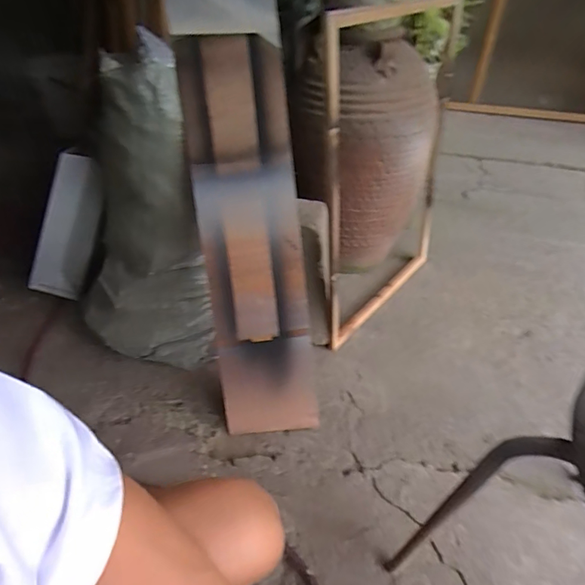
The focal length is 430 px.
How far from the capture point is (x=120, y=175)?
903 mm

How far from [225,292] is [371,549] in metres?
0.504

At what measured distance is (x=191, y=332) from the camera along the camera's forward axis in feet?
3.342

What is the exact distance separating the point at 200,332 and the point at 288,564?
51.2 centimetres

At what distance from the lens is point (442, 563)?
2.326 feet

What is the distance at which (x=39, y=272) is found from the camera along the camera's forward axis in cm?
114.5

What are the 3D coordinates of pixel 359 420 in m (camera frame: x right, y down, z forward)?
(0.137, 0.263, 0.902)

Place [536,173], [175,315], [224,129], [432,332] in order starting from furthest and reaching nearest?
1. [536,173]
2. [432,332]
3. [175,315]
4. [224,129]

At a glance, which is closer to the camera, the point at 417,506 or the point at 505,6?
the point at 417,506

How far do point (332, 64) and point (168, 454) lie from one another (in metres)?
0.762

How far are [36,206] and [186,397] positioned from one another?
0.912 metres

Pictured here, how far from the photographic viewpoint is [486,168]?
1853 millimetres

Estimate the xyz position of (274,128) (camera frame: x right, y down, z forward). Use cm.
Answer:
(-3.1, -28.9, 74.9)

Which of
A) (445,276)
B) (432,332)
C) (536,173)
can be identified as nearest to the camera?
(432,332)

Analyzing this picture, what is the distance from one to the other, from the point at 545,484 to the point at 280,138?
0.785m

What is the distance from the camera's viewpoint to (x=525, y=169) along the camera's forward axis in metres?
1.826

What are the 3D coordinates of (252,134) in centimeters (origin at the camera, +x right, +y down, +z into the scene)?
(-7.1, -27.9, 74.9)

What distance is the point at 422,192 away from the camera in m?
1.184

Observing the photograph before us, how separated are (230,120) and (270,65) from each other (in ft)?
0.372

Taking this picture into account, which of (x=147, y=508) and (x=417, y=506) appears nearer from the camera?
(x=147, y=508)

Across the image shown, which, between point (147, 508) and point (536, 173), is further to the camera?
point (536, 173)

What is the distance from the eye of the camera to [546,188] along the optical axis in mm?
1697

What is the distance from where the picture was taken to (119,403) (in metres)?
0.942
